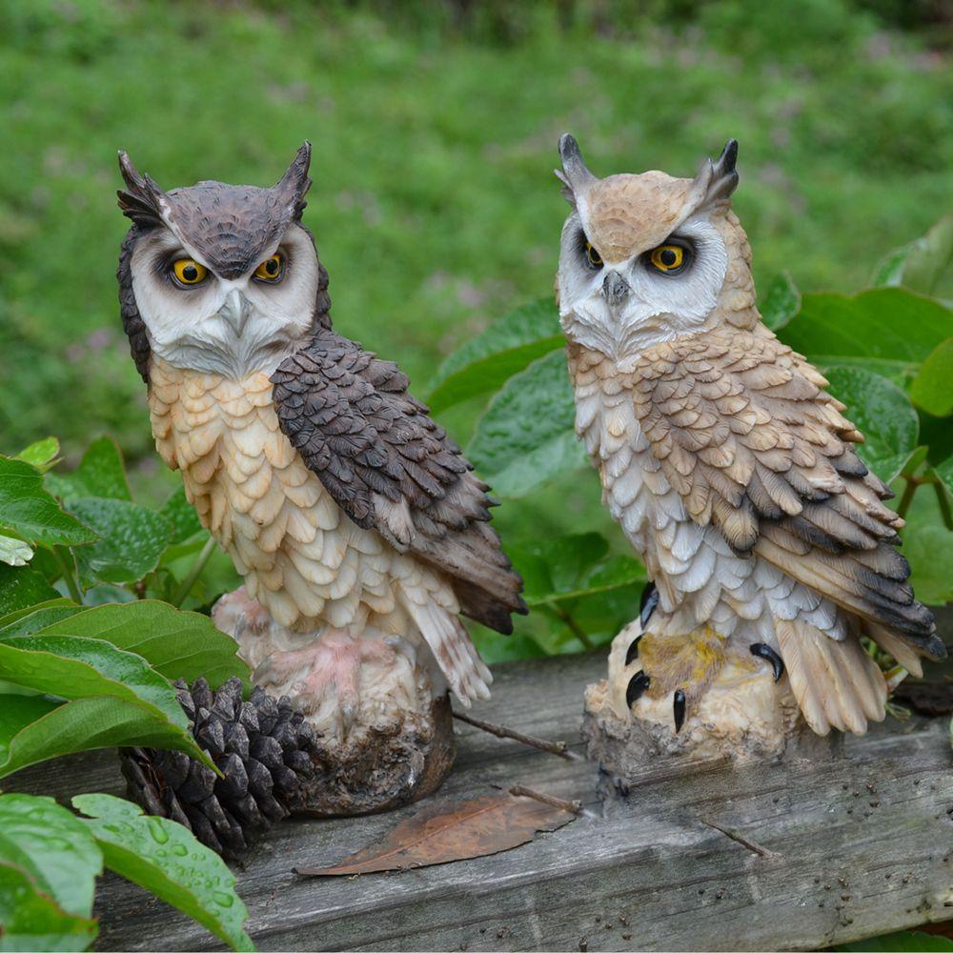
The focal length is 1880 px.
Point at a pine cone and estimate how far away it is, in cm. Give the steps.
Position in the image: (239, 755)
Endpoints: (144, 808), (310, 726)
Apparent size = sqrt((310 - 144)^2 + (808 - 726)^2) = 185 px
True size: about 5.2 cm
Distance from the camera = focal length * true size / apparent size = 1880 * 5.2 / 185 = 52.8 cm
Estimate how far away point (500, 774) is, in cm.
58.1
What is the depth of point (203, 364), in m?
0.54
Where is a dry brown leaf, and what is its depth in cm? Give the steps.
Position in the image: (453, 833)
Endpoints: (296, 873), (571, 812)
Apparent size = sqrt((571 - 296)^2 + (873 - 812)^2) = 282 px
True size: about 8.1 cm
Distance from the camera = focal length * true size / apparent size = 1880 * 8.1 / 282 = 54.0 cm
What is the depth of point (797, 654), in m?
0.55
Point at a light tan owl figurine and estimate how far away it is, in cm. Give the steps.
Position in the image: (314, 481)
Endpoints: (123, 157), (437, 777)
Apparent size = sqrt((437 - 123)^2 + (777 - 157)^2) = 695 px
True size: about 20.2 cm
Distance from the camera = focal length * true size / apparent size = 1880 * 20.2 / 695 = 54.6 cm
